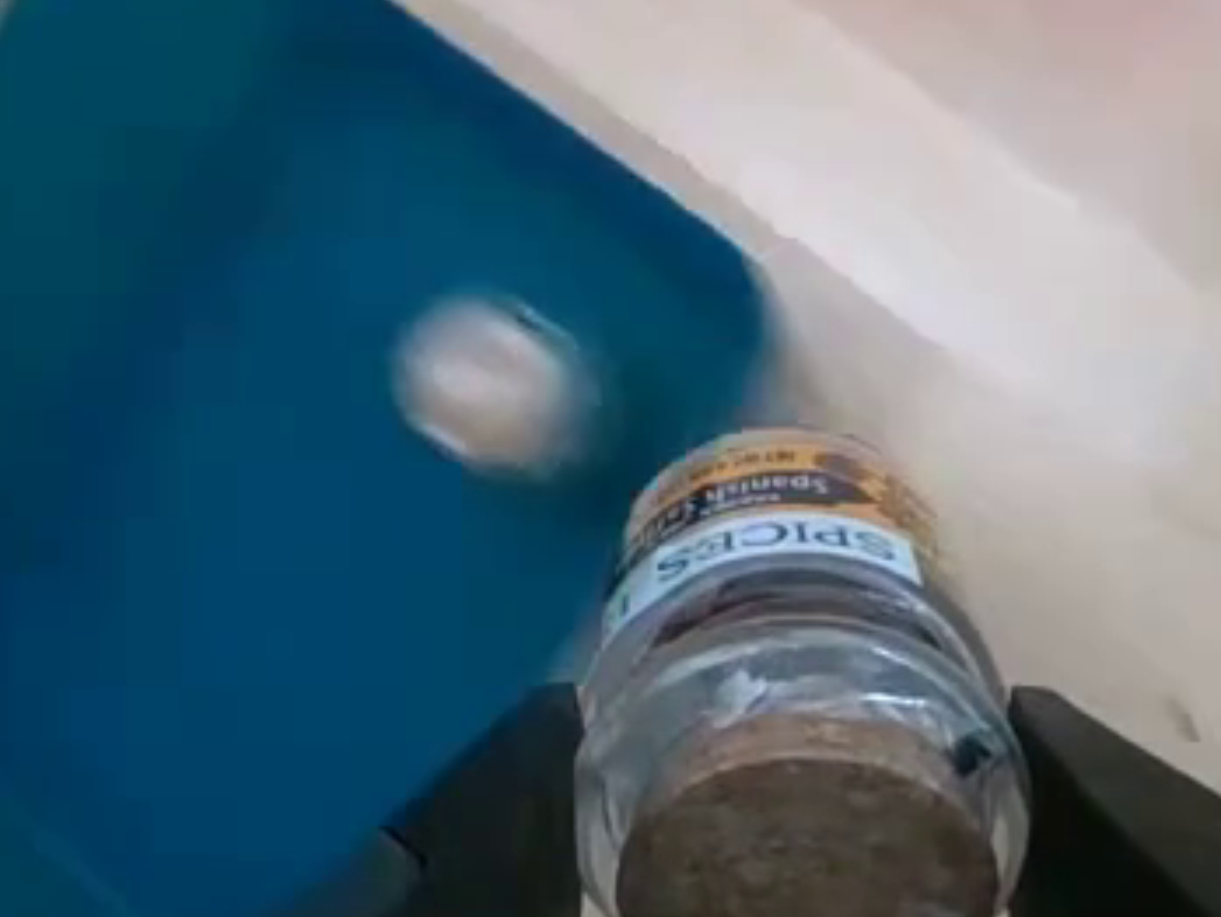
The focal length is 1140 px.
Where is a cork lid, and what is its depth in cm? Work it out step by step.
Location: (788, 743)
Endpoints: (620, 868), (995, 868)
Span in pixels = 995 - 620 = 375 px
Real span: about 2.9 cm
Depth = focal length * real span / span in pixels = 1140 * 2.9 / 375 = 8.8 cm
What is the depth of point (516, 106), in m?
0.227
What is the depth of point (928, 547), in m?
0.114
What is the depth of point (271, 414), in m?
0.305
